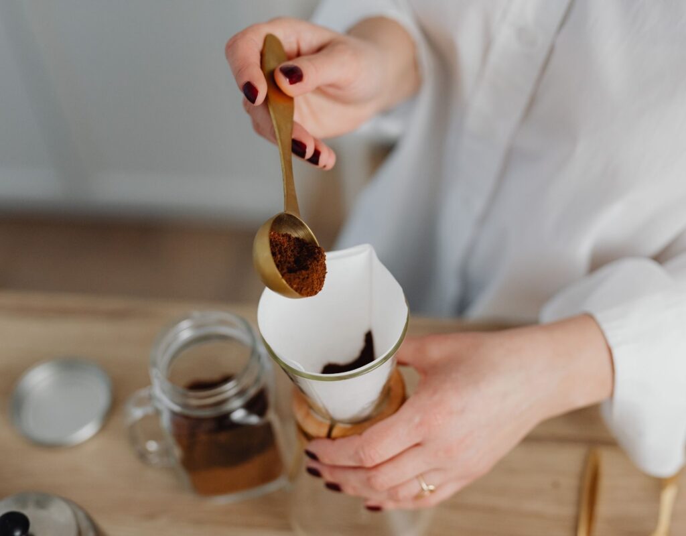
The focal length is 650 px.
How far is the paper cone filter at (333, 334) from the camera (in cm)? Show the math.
Edges: (266, 288), (344, 424)
True size ~ 11.0 cm
Apparent size = sqrt((344 - 266)**2 + (424 - 288)**2) = 157 px
Depth = focal length * true size / apparent size = 650 * 11.0 / 157 = 45.5 cm
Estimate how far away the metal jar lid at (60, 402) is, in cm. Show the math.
Edges: (10, 401), (112, 401)
True size ~ 10.0 cm
Apparent size = 112 - 10 = 102 px
Depth = focal length * true size / apparent size = 650 * 10.0 / 102 = 63.7 cm
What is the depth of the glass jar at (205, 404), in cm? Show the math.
Edges: (205, 311), (206, 497)
True size ~ 15.8 cm
Apparent size = sqrt((206 - 205)**2 + (497 - 311)**2) = 186 px
Depth = focal length * true size / apparent size = 650 * 15.8 / 186 = 55.2 cm
